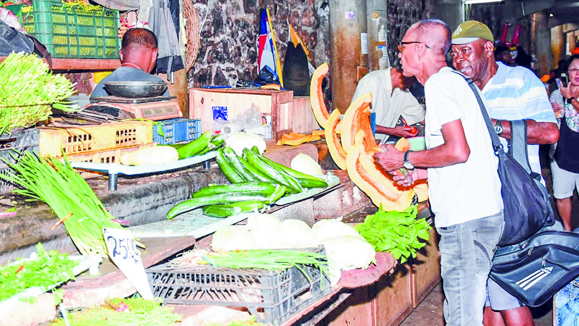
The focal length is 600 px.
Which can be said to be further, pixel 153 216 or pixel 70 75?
pixel 70 75

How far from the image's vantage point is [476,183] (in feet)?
10.7

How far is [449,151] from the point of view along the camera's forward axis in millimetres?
3113

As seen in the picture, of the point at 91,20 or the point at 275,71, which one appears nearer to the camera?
the point at 91,20

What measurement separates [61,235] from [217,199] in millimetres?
907

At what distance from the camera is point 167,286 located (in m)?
2.46

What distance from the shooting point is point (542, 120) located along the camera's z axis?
12.5 ft

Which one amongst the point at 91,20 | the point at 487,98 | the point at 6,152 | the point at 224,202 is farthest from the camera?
the point at 91,20

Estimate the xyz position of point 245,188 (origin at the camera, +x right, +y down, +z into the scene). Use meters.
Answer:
(-0.26, 0.15, 3.46)

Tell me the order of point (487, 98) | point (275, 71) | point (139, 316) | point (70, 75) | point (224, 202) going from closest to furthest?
point (139, 316), point (224, 202), point (487, 98), point (70, 75), point (275, 71)

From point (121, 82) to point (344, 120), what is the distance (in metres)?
1.73

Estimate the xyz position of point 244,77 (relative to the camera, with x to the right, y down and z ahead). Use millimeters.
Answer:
(-611, -1169, 8164)

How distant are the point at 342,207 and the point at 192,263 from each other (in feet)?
6.47

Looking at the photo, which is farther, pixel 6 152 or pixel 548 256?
pixel 548 256

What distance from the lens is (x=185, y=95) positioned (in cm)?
651

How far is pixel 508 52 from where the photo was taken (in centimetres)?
1396

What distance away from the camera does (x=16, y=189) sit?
2.93 metres

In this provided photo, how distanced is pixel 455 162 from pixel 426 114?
325 mm

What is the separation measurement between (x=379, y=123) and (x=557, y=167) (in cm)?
220

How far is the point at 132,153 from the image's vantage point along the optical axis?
3352 millimetres

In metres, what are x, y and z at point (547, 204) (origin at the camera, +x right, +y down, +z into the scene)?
(1.53, 0.25, 3.54)

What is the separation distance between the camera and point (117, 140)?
3471 millimetres

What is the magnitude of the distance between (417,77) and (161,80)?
1.75 meters
